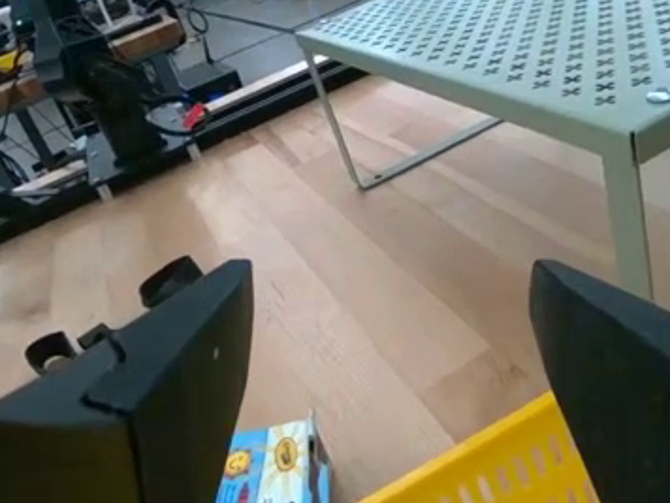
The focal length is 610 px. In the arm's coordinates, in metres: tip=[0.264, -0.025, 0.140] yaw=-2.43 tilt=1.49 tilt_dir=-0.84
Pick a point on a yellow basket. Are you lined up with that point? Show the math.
Yellow basket: at (509, 479)
Going straight down, the gripper lands: below the picture
Error right in the picture ≈ 0.006 m
Error up in the picture ≈ 0.049 m
Picture right, in the arm's axes = (cos(yaw), sin(yaw)) = (cos(-2.43), sin(-2.43)) = (-0.757, -0.653)
Picture up, in the arm's axes = (-sin(yaw), cos(yaw)) = (0.653, -0.757)
Move = error right × picture right + error up × picture up = 0.006 × (-0.757, -0.653) + 0.049 × (0.653, -0.757) = (0.027, -0.041) m
Target = tip + move = (0.264, -0.025) + (0.027, -0.041) = (0.291, -0.066) m
Distance to move = √(0.027² + (-0.041)²) = 0.049 m
Lined up (within 0.02 m)? 0.049 ≥ 0.02, so no
